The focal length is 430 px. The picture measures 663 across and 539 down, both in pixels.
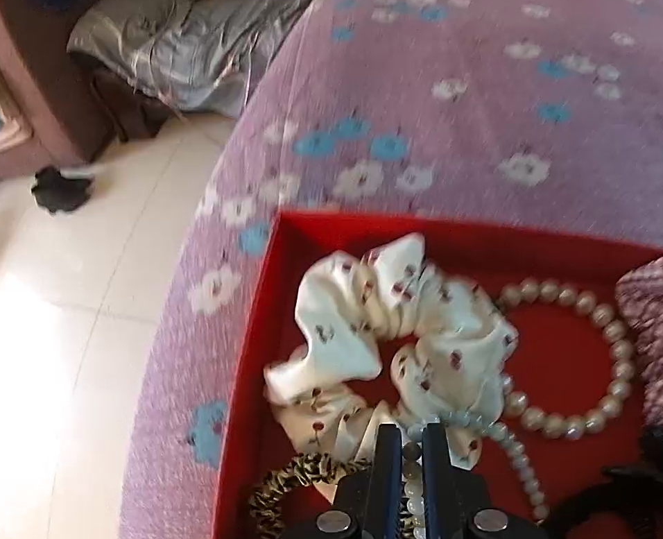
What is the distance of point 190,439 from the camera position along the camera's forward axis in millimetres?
158

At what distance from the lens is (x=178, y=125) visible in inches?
59.96

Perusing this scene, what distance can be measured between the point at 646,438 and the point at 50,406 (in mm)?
1421

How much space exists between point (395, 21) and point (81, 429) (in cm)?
122.1

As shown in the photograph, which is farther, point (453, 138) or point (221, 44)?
point (221, 44)

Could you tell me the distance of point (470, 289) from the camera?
0.14 metres

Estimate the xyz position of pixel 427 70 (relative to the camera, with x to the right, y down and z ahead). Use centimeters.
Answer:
(5.8, -13.6, 26.1)

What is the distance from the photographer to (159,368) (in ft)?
0.59

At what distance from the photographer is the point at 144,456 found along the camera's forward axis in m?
0.16

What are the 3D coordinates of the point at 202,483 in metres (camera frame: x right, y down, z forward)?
(-0.054, 0.080, 0.148)

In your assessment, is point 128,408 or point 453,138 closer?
point 453,138

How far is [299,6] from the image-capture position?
102.7 centimetres

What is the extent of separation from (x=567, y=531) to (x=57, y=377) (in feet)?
4.56

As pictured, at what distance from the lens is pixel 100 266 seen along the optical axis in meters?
1.26

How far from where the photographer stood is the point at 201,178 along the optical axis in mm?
1345

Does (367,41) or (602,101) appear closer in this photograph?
(602,101)

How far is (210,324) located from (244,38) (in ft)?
3.65

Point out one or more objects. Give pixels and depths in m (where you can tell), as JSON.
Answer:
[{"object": "pale bead strand", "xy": [510, 451]}, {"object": "pearl bracelet", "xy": [581, 361]}, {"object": "red tray", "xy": [249, 418], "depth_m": 0.138}, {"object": "white cherry-print scrunchie", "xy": [394, 335], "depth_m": 0.144}]
